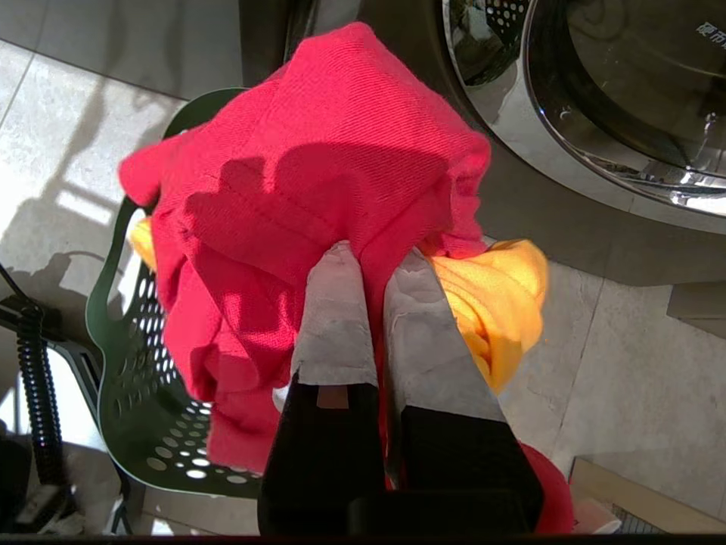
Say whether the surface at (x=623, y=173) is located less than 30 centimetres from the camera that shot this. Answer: No
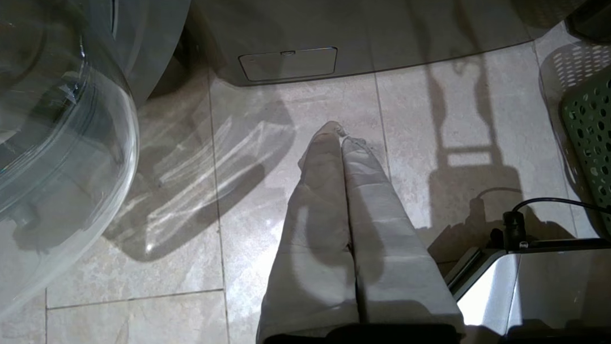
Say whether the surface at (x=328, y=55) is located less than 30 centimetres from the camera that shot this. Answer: No
